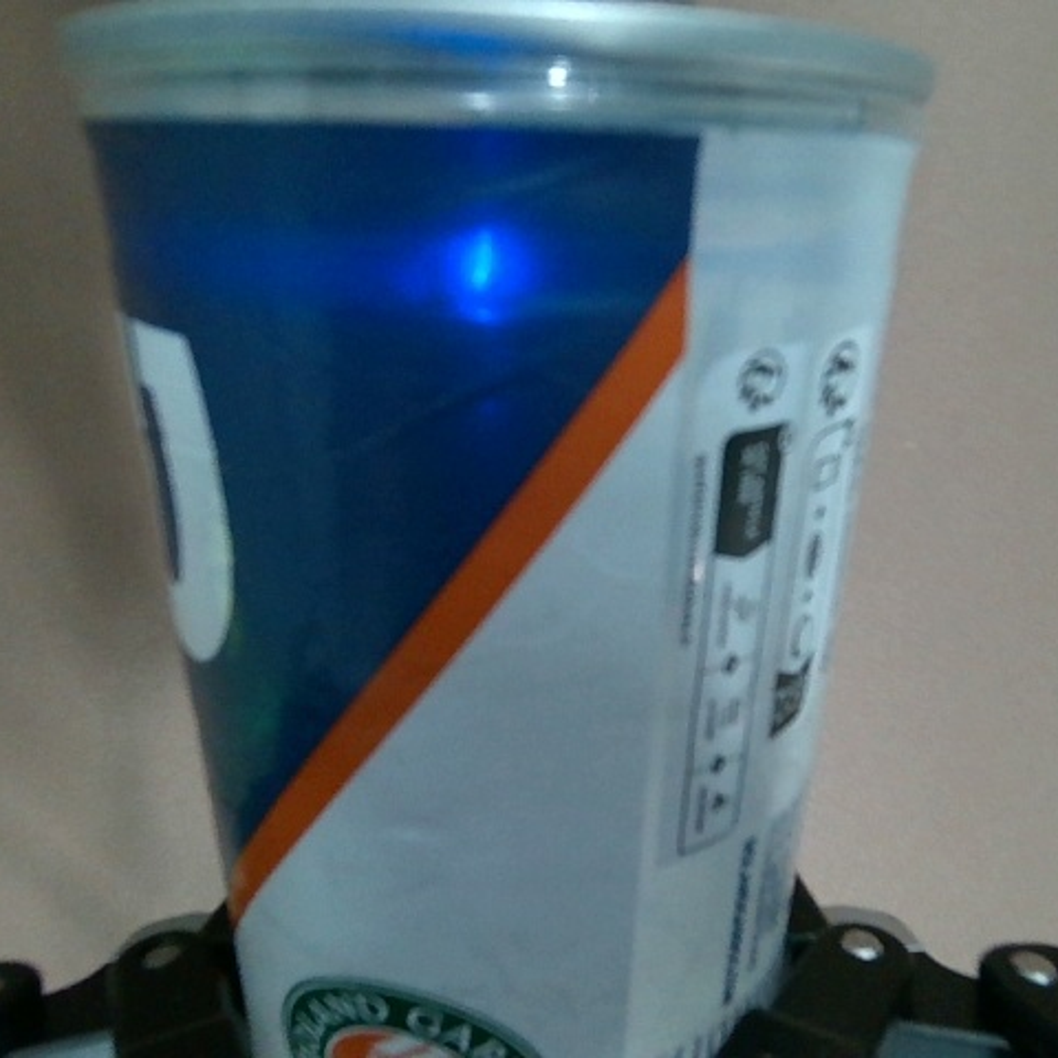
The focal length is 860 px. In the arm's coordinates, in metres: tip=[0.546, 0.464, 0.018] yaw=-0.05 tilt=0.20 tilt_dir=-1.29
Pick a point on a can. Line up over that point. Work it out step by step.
Can: at (492, 549)
Where the gripper would land: (527, 776)
Offset right in the picture ≈ -0.001 m
Offset up in the picture ≈ 0.085 m
Picture right, in the arm's axes = (cos(yaw), sin(yaw)) = (cos(-0.05), sin(-0.05)) = (0.999, -0.050)
Picture up, in the arm's axes = (-sin(yaw), cos(yaw)) = (0.050, 0.999)
Move = offset right · picture right + offset up · picture up = -0.001 · (0.999, -0.050) + 0.085 · (0.050, 0.999) = (0.003, 0.085) m
Target = tip + move = (0.546, 0.464) + (0.003, 0.085) = (0.549, 0.549) m
Length of the move = √(0.003² + 0.085²) = 0.085 m
Lined up to begin with (within 0.02 m)? 0.085 ≥ 0.02, so no
